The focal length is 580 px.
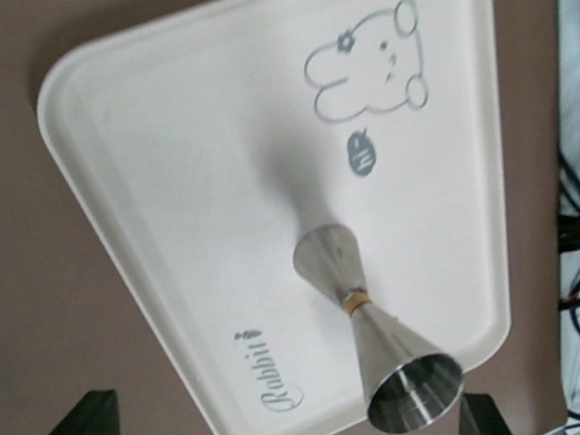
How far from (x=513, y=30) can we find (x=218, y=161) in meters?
0.175

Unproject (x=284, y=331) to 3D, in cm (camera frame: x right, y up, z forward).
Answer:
(-0.3, -7.2, 36.6)

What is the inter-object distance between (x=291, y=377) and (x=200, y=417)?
0.065 m

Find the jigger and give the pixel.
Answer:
(373, 337)

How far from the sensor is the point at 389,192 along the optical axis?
0.335 m

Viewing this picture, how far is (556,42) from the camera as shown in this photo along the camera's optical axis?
320 millimetres

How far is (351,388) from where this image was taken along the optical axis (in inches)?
16.28

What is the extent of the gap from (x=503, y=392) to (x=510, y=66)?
0.286m

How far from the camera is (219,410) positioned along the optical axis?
0.384 metres

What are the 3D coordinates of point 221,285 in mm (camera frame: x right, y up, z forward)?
(-39, -39, 334)

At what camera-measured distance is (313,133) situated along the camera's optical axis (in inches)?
11.88

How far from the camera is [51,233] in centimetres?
29.0

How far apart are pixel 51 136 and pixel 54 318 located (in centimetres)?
10.7

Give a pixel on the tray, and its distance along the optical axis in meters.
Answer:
(173, 143), 0.282 meters

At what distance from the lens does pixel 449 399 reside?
0.839 feet

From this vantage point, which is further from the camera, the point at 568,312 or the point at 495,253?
the point at 568,312

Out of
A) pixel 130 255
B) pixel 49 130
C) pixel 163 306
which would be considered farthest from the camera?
pixel 163 306

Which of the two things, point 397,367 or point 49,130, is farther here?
point 49,130

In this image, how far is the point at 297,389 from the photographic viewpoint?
0.397 m
